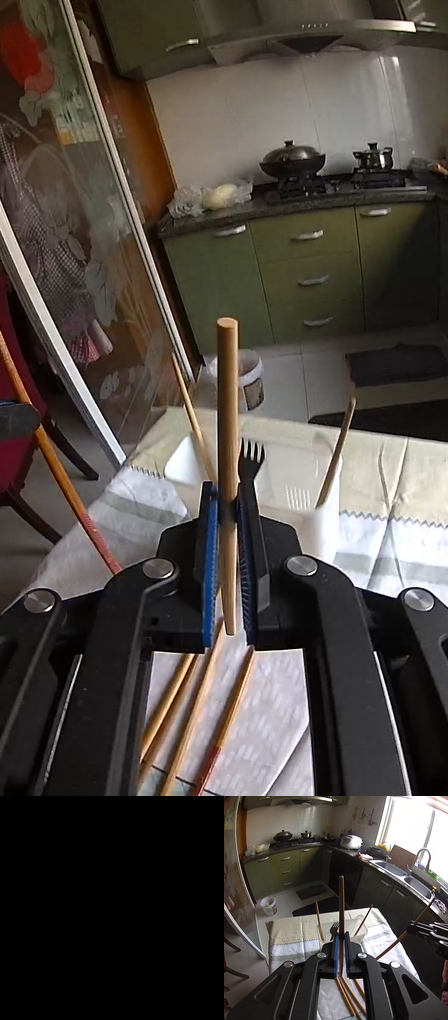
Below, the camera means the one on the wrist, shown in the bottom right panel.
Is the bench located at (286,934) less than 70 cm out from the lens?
Yes
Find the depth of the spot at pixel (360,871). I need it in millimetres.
1127 mm
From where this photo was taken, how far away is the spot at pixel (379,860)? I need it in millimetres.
1178 mm
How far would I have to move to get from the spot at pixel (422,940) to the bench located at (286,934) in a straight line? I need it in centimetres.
108.2 cm
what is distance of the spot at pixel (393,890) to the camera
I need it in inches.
34.6 in
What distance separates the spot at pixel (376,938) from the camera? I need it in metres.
0.469 m
